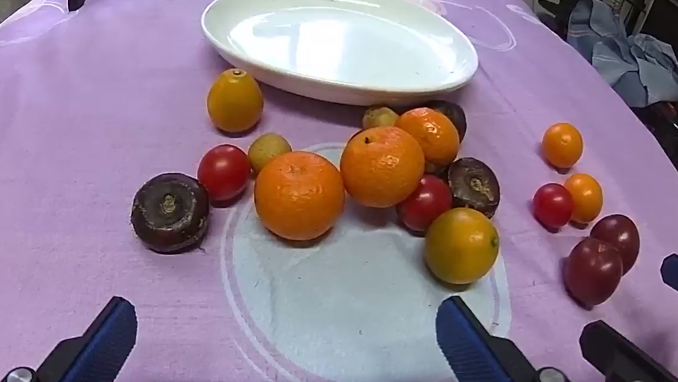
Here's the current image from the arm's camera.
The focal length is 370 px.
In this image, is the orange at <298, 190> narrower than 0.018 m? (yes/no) No
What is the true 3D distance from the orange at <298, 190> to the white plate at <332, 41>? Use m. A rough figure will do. 0.22 m
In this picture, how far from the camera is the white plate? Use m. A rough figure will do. 0.33 m
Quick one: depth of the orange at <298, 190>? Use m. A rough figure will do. 0.17 m
